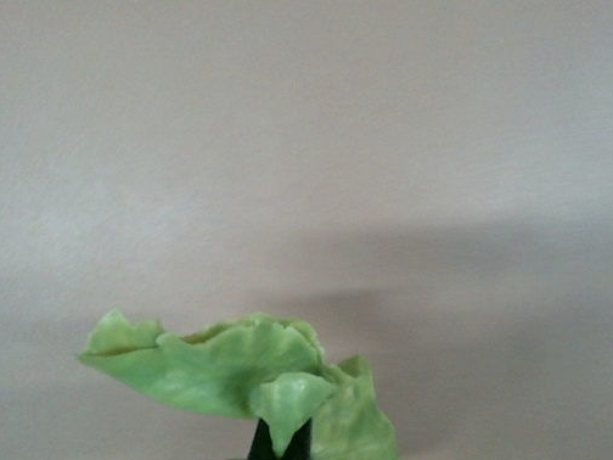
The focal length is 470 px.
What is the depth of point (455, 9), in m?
0.235
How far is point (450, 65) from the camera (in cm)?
23.7
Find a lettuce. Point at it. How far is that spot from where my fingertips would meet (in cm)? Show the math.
Where the fingertips would meet: pixel (284, 456), depth ≈ 16.4 cm
Lettuce: pixel (254, 366), depth ≈ 13.7 cm
Ahead = object depth − fingertip depth = 13.7 − 16.4 = -2.7 cm
Right of the fingertips ≈ -0.7 cm
Down from the fingertips ≈ -3.6 cm
Distance = √(ahead² + right² + down²) = √((-2.7)² + (-0.7)² + (-3.6)²) = 4.6 cm
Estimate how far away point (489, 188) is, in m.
0.245
